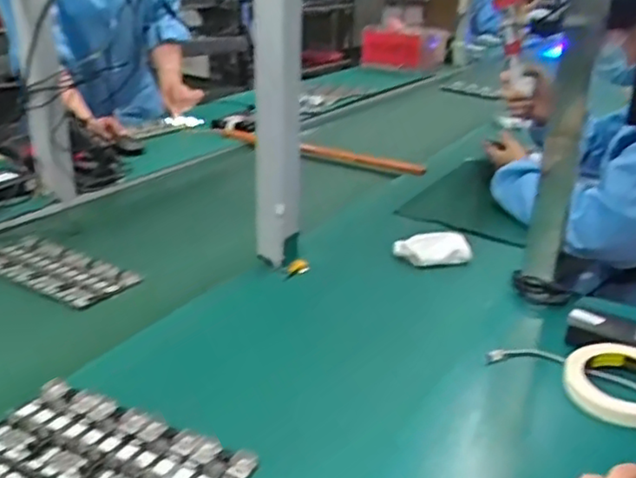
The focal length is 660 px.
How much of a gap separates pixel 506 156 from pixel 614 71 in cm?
23.4

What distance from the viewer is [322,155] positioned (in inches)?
54.81

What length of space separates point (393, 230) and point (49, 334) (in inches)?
19.34

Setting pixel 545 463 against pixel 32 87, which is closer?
pixel 545 463

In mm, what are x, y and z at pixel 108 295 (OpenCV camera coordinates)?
(-261, 70, 825)

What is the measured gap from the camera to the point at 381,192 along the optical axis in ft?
3.899

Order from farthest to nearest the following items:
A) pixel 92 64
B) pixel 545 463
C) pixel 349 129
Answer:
pixel 349 129
pixel 92 64
pixel 545 463

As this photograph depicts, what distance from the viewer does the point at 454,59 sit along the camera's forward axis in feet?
7.920

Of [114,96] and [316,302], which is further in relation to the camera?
[114,96]

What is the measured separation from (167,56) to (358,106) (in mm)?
517

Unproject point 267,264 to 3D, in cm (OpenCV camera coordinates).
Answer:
(-6.7, 3.4, 88.4)

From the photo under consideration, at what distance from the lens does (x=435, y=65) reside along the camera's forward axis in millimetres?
2426

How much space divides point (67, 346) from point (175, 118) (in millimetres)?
920

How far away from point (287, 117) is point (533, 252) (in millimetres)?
346

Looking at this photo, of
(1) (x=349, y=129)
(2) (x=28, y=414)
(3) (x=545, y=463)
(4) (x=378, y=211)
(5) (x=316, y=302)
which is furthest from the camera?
(1) (x=349, y=129)

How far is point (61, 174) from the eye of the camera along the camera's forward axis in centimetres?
105.4

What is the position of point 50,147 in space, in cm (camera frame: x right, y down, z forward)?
(-41.4, -14.2, 103.2)

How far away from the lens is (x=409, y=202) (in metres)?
1.173

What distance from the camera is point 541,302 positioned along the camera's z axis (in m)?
0.759

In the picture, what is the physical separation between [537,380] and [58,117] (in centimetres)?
79.4

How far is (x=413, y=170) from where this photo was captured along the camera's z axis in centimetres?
128.5

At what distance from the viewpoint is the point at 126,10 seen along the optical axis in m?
1.649

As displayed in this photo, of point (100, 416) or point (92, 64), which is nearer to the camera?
point (100, 416)
